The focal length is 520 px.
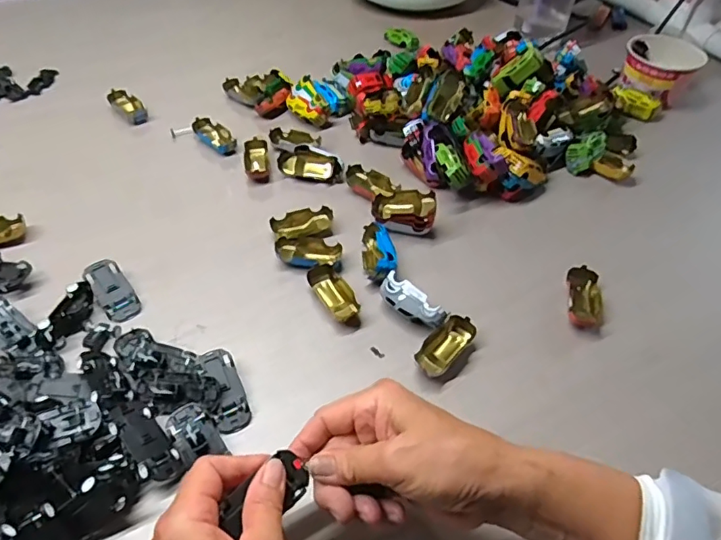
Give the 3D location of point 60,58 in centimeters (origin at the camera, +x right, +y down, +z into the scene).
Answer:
(-44.4, -31.3, 75.8)

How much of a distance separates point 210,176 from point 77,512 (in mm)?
380

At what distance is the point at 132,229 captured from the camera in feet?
1.76

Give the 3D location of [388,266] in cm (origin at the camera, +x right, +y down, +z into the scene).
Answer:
(2.6, -0.3, 48.1)

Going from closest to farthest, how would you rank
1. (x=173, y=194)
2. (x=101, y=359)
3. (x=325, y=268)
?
(x=101, y=359) → (x=325, y=268) → (x=173, y=194)

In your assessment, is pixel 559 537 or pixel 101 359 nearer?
pixel 559 537

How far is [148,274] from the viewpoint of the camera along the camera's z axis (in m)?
0.50

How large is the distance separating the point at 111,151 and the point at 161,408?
36.5 centimetres

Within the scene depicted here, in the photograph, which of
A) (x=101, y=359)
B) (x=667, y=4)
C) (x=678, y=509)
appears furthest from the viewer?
(x=667, y=4)

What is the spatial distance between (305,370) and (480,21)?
68.3 cm

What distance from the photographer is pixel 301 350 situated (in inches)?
17.77

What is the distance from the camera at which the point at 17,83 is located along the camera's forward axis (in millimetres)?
705

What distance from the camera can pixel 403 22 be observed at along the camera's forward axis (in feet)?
2.88

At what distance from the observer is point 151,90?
72.2 centimetres

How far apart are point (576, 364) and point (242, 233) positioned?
34.4 cm

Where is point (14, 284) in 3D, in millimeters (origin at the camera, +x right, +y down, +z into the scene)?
(-312, 13, 462)

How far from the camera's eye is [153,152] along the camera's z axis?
2.035ft

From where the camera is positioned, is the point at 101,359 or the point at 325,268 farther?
the point at 325,268

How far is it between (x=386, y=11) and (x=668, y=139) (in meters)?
0.50

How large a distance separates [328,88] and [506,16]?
0.35 metres

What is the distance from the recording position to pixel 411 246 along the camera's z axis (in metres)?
0.53

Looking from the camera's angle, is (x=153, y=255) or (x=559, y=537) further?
(x=153, y=255)

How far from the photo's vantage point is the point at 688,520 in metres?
0.28
